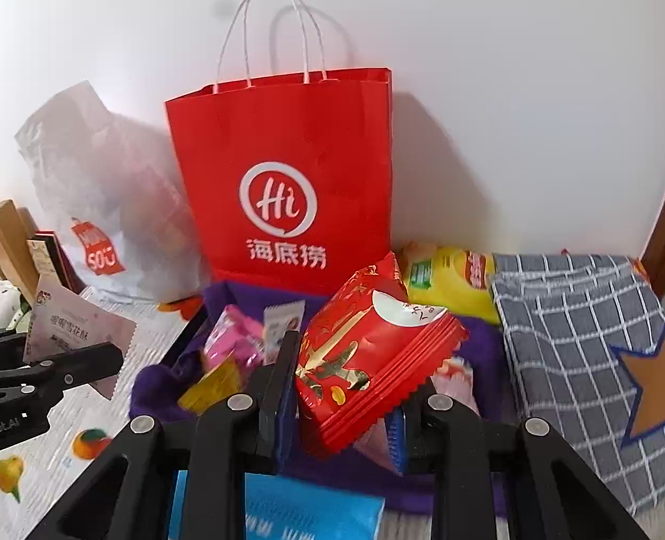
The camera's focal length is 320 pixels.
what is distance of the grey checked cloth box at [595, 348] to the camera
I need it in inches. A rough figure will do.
Roughly 11 inches from the viewpoint.
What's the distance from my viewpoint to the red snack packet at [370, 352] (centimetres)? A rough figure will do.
Approximately 8 centimetres.
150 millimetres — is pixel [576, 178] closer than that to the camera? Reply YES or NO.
NO.
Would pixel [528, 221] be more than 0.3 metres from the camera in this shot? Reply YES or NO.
YES.
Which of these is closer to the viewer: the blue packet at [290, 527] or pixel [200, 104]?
That would be the blue packet at [290, 527].
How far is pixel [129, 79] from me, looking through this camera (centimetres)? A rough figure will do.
Pixel [129, 79] sits about 35 centimetres away.
